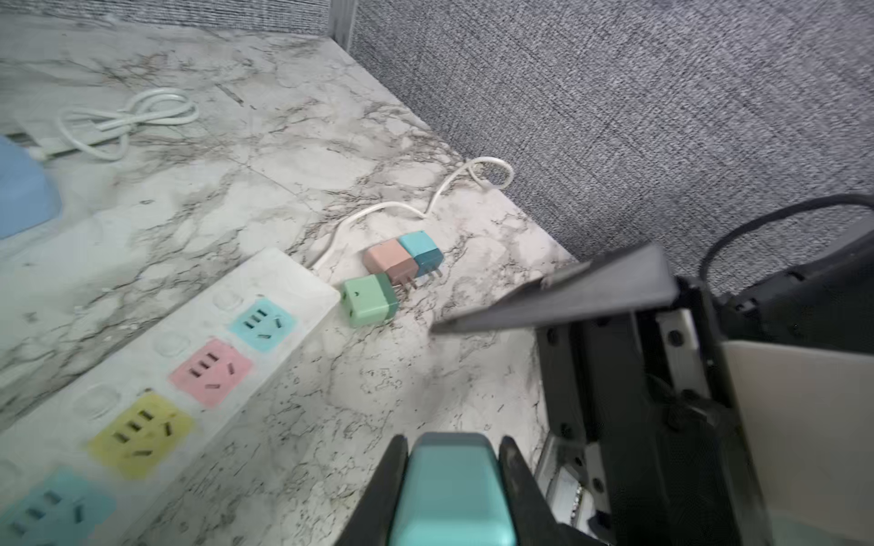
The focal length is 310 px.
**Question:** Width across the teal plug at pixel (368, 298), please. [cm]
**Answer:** 4.8 centimeters or so.

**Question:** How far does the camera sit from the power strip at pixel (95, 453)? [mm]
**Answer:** Approximately 156 millimeters.

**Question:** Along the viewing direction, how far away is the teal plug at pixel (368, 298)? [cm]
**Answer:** 28.4 centimeters from the camera.

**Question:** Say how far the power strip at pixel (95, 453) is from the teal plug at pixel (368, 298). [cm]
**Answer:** Somewhere around 18.0 centimeters.

